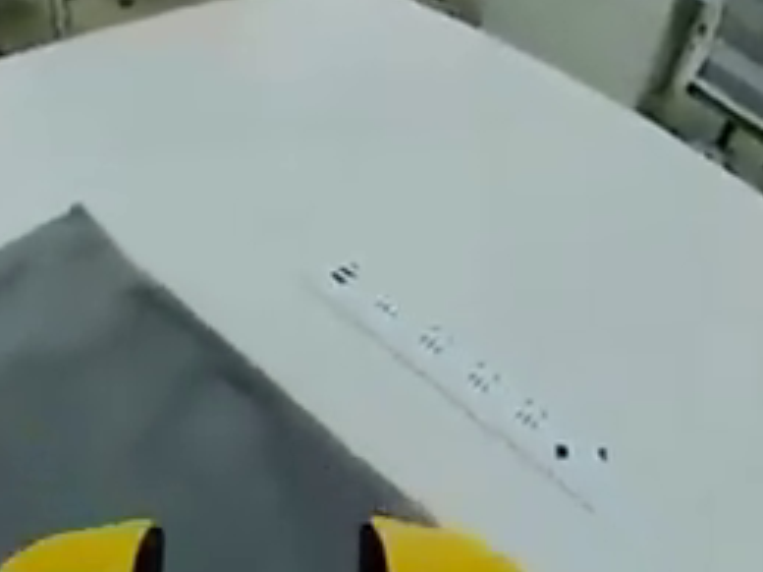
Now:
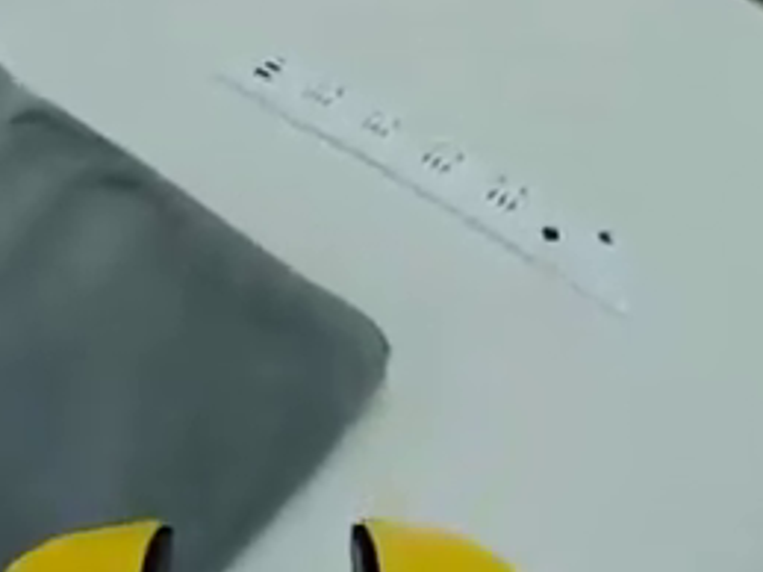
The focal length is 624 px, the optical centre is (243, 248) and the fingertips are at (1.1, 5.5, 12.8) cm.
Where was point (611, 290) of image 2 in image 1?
[608, 508]
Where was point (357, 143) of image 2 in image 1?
[416, 358]
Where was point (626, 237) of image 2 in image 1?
[621, 455]
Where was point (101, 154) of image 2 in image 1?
[203, 345]
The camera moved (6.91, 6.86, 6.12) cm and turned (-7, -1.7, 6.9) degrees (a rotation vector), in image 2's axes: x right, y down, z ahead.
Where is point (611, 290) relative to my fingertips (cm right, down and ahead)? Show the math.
Match in image 1: (608, 508)
Lens distortion: too large to triangulate
Estimated depth ≈ 27.1 cm
Right of the camera ≈ 18.3 cm
Down from the camera ≈ 2.1 cm
Offset = (right, down, depth) − fingertips = (18.3, 2.1, 27.1) − (1.1, 5.5, 12.8) = (17.2, -3.4, 14.3) cm
Is that point where the fingertips would close? no
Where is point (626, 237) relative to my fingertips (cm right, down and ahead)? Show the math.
Match in image 1: (621, 455)
Lens distortion: too large to triangulate
Estimated depth ≈ 29.3 cm
Right of the camera ≈ 20.8 cm
Down from the camera ≈ -0.6 cm
Offset = (right, down, depth) − fingertips = (20.8, -0.6, 29.3) − (1.1, 5.5, 12.8) = (19.7, -6.1, 16.5) cm
Is that point where the fingertips would close? no
